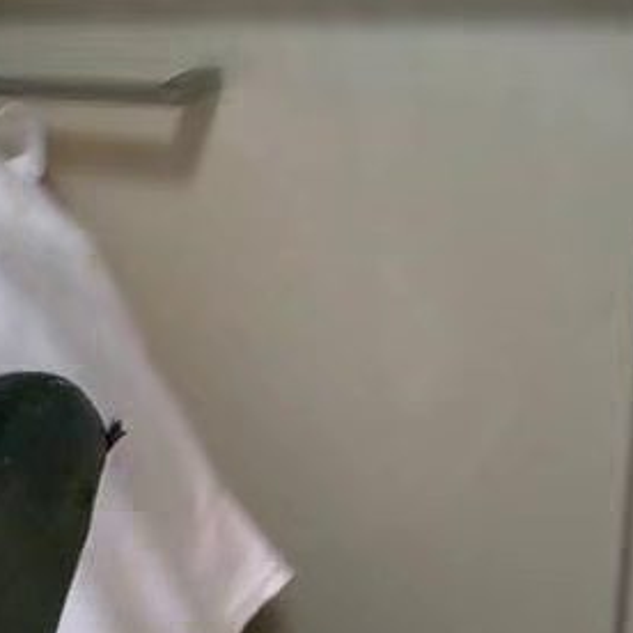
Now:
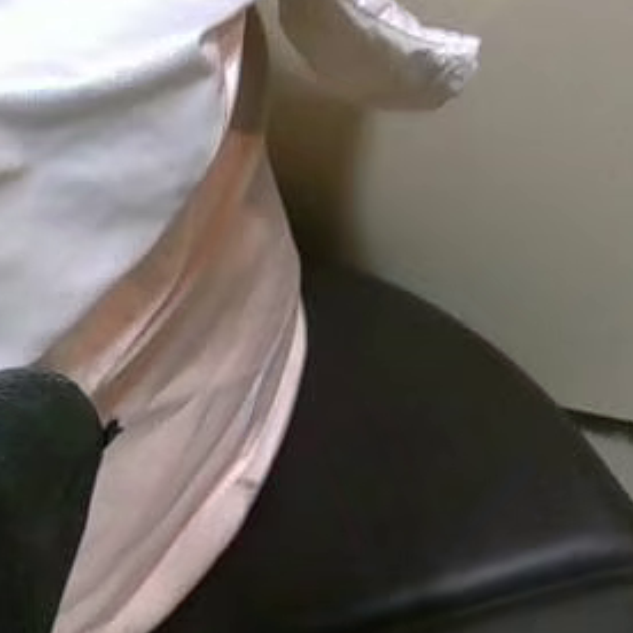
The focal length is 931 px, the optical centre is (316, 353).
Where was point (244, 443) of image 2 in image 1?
out of view
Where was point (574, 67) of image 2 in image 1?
out of view
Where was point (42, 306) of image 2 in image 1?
out of view
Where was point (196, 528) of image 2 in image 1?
out of view
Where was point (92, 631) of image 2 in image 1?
out of view
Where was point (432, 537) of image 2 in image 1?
out of view
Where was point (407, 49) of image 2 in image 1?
out of view
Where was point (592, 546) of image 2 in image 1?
out of view
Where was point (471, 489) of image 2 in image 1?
out of view
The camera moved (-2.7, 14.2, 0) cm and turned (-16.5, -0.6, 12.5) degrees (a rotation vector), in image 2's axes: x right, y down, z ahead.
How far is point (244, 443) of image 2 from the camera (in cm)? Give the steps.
Same point in image 1: out of view, so can't triangulate
Estimated depth: about 40.7 cm
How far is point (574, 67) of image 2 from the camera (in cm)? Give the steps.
Same point in image 1: out of view, so can't triangulate
Estimated depth: about 49.9 cm
